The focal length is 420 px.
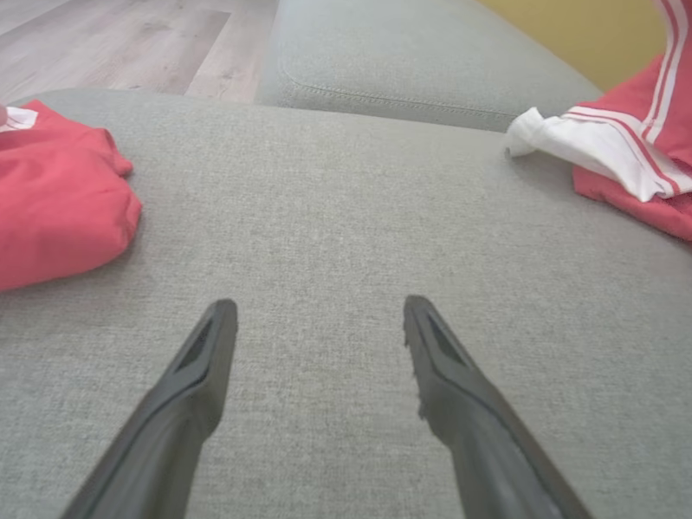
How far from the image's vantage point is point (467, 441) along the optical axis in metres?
0.072

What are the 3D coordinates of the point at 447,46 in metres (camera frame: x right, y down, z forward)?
(0.153, -0.324, 0.663)

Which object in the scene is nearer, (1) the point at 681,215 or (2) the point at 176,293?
(2) the point at 176,293

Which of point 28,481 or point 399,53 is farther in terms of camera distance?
point 399,53

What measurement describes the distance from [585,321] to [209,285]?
18.5cm

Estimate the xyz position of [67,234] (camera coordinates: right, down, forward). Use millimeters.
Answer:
(-111, -10, 160)

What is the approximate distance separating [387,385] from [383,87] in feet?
1.569

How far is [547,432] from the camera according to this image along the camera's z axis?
0.554ft

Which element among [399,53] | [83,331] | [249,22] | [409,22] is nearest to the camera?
[83,331]

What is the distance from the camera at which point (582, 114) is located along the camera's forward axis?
1.076 ft

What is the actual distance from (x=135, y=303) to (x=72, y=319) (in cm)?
2.6

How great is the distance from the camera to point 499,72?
0.632 metres

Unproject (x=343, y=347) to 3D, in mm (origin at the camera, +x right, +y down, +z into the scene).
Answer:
(-1, 38, 182)

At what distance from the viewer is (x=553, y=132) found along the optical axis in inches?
11.98

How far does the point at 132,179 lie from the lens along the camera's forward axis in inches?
9.86

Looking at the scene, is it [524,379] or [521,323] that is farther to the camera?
[521,323]

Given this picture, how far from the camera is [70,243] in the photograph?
16.2 centimetres

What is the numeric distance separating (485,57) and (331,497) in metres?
0.678

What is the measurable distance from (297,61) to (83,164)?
1.544ft

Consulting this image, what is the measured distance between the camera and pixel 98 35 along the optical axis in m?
1.550

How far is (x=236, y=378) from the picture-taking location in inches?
6.43

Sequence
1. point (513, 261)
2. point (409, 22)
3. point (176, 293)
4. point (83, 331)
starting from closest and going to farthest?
point (83, 331), point (176, 293), point (513, 261), point (409, 22)

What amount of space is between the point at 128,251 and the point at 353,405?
0.434 ft
